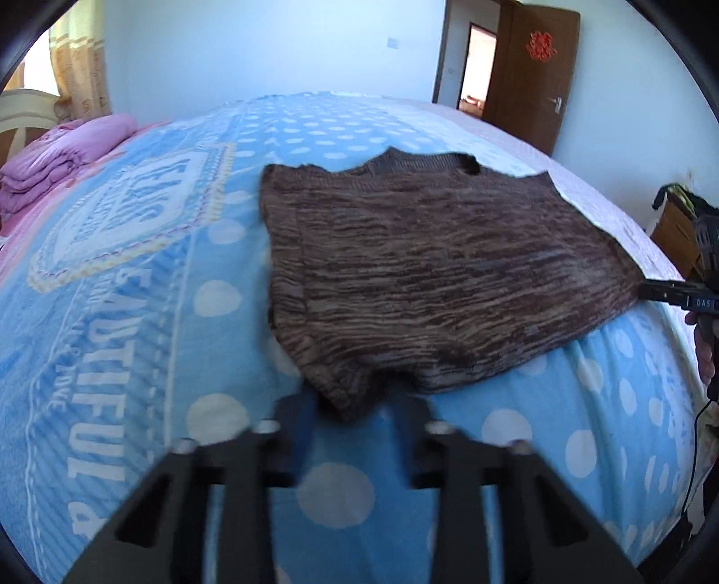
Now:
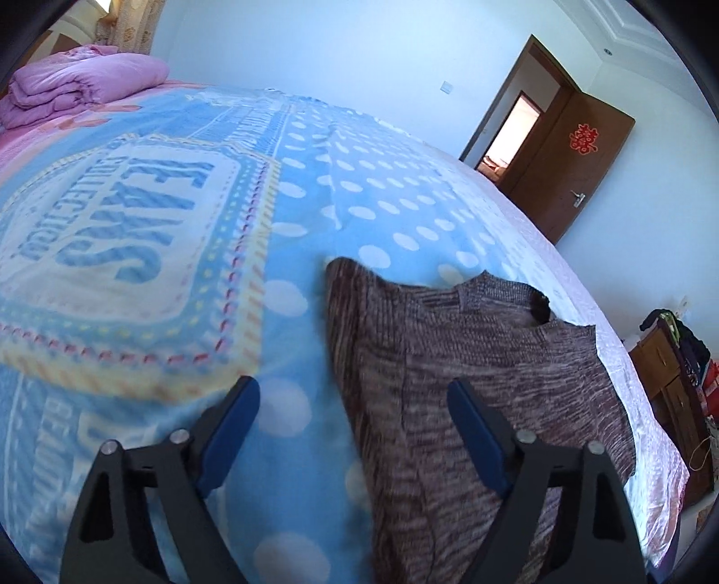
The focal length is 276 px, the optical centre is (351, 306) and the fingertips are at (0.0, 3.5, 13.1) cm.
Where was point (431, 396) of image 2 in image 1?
[321, 204]
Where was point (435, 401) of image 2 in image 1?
[325, 206]
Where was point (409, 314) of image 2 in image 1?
[311, 174]
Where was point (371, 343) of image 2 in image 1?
[277, 188]
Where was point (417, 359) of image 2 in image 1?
[313, 190]
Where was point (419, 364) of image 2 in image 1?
[313, 191]
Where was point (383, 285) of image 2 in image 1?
[293, 168]
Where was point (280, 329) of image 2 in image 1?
[233, 208]
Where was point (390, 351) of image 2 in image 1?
[291, 189]
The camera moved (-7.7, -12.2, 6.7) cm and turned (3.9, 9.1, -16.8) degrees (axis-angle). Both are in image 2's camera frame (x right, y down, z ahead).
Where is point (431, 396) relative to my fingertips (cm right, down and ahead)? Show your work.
Match in image 1: (321, 204)
Lens distortion: too large to triangulate
Depth by eye ~ 14.3 cm
Right of the camera ~ 4.5 cm
Down from the camera ~ 5.0 cm
Offset = (right, down, depth) - fingertips = (4.5, 5.0, 14.3) - (0.0, 3.5, 13.1) = (4.5, 1.5, 1.2) cm
Between the fingers? maybe
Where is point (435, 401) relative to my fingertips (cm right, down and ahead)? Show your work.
Match in image 1: (325, 206)
Lens distortion: small
Without the rotation = (325, 206) rotated by (-3.9, -9.1, 16.8) degrees = (309, 215)
Shift in y = 215 - 401 = -186 px
Pixels from centre = 215 - 306 = -91 px
Depth = (focal length * move down - pixels from centre * move ahead) / shift = (276 * (-12.2) - (-91) * 6.7) / (-186) = (-3367.2 - (-609.7)) / (-186) = -2757.5 / (-186) = 14.8 cm
Right of the camera ~ 4.9 cm
Down from the camera ~ 5.5 cm
Offset = (right, down, depth) - fingertips = (4.9, 5.5, 14.8) - (0.0, 3.5, 13.1) = (4.9, 2.0, 1.7) cm
Between the fingers? no
